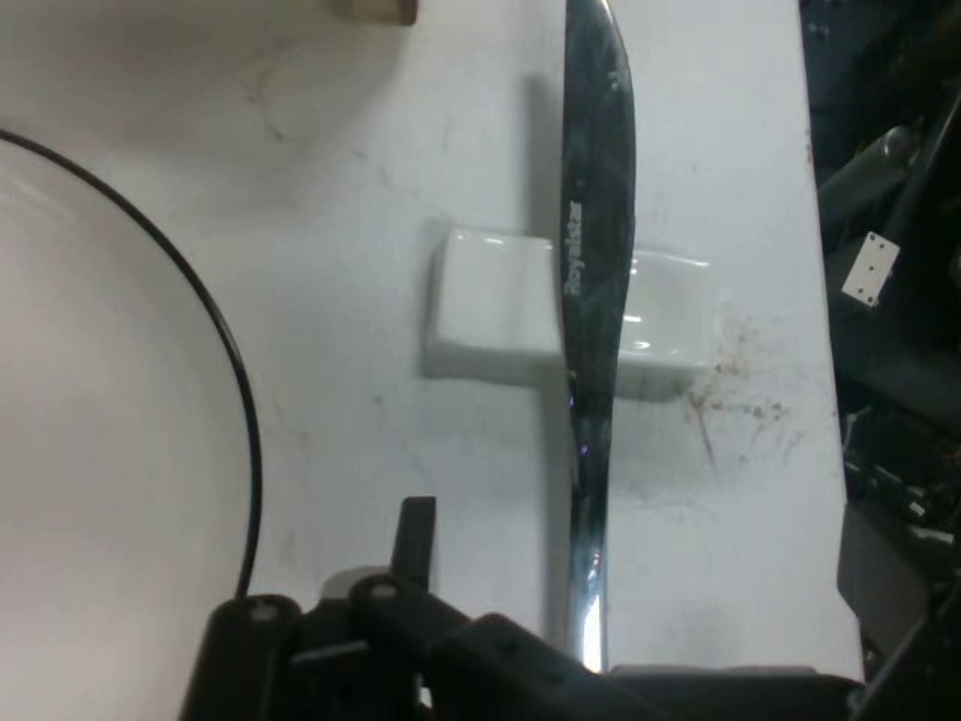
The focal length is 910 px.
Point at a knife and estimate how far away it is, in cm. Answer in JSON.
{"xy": [593, 286], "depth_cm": 22.4}
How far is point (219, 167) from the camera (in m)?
0.240
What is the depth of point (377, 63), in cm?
24.8
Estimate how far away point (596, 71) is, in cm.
22.7
